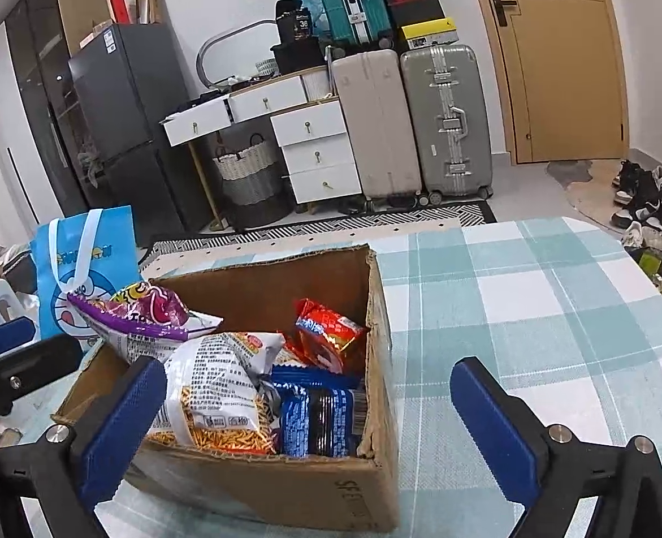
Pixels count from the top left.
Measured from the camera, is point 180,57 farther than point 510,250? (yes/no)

Yes

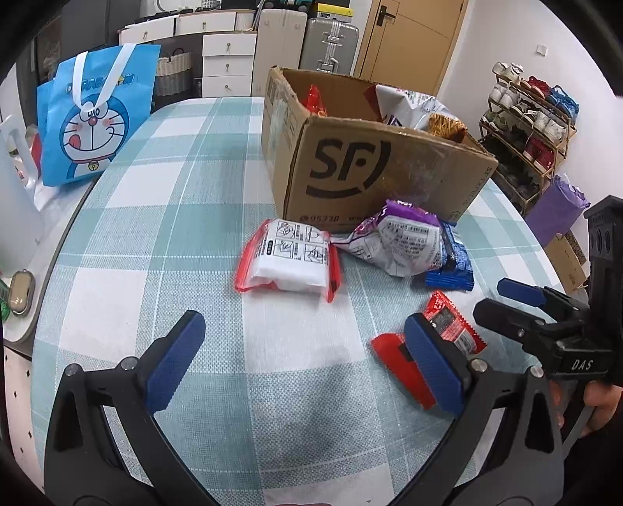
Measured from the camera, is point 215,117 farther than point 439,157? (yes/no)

Yes

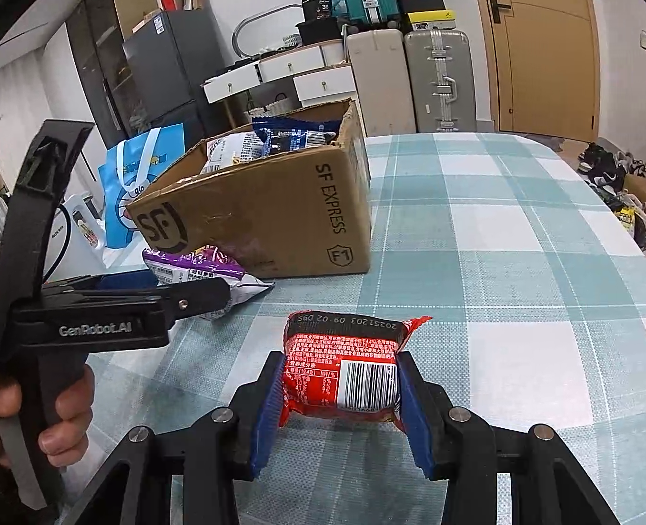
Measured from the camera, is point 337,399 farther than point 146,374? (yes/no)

No

